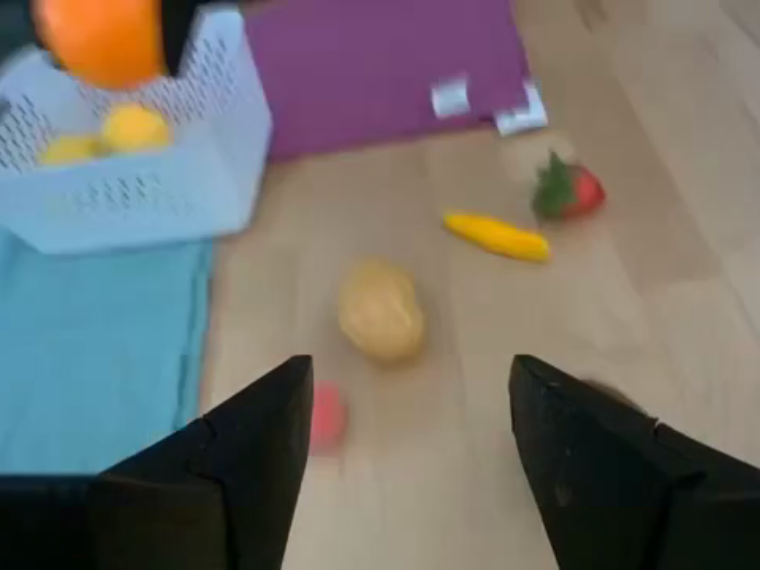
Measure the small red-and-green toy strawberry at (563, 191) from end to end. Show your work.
True size ≈ 3.6 cm
Opposite edges: (538, 179), (596, 208)
Size in the image = √((596 − 538)² + (208 − 179)²) = 65 px
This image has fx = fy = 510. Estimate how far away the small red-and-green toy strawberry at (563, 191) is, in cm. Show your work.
Distance = focal length × true size / size in the image = 510 × 3.6 / 65 = 28.2 cm
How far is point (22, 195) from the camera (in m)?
0.307
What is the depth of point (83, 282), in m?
0.351
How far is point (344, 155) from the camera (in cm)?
37.1
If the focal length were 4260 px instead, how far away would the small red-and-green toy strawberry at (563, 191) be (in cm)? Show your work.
Distance = focal length × true size / size in the image = 4260 × 3.6 / 65 = 235.9 cm
